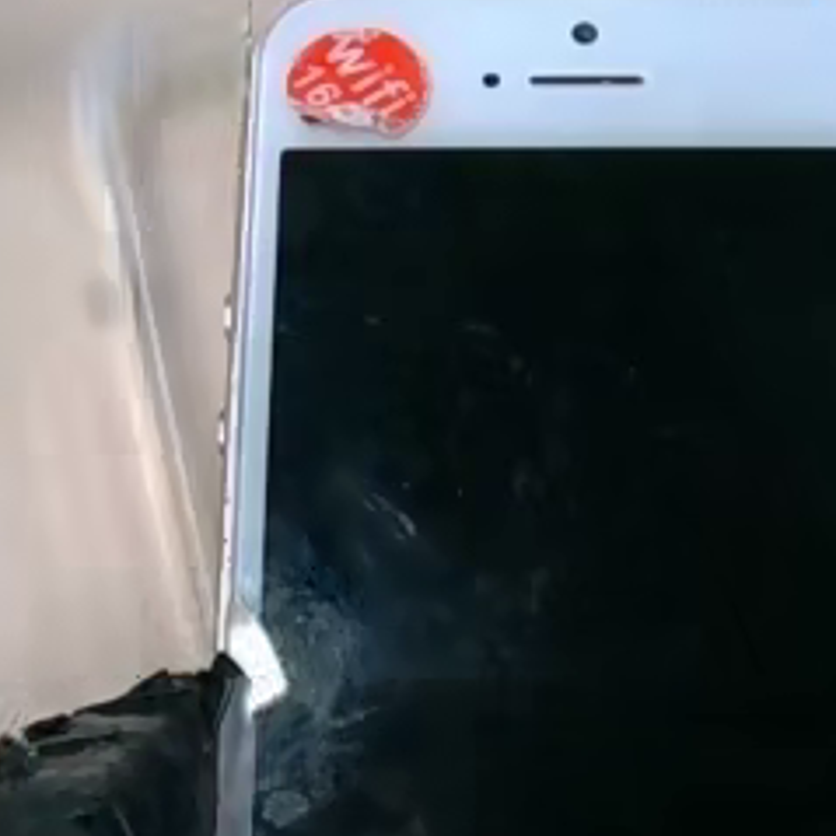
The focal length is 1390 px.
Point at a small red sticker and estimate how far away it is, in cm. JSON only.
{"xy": [355, 78], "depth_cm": 11.4}
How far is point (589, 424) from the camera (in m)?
0.11
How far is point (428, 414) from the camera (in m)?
0.11
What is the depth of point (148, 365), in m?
0.15
